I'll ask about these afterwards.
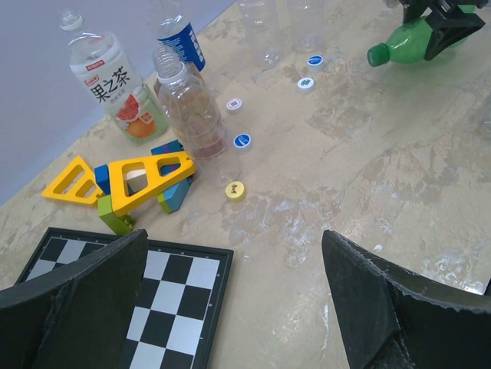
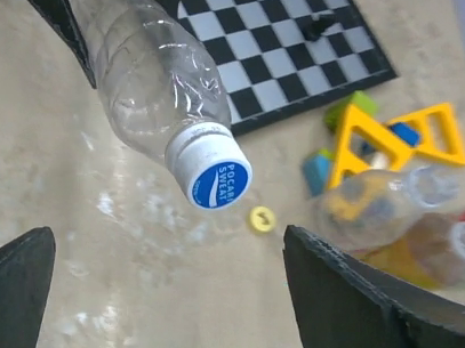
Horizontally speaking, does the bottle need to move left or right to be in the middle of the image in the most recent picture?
Right.

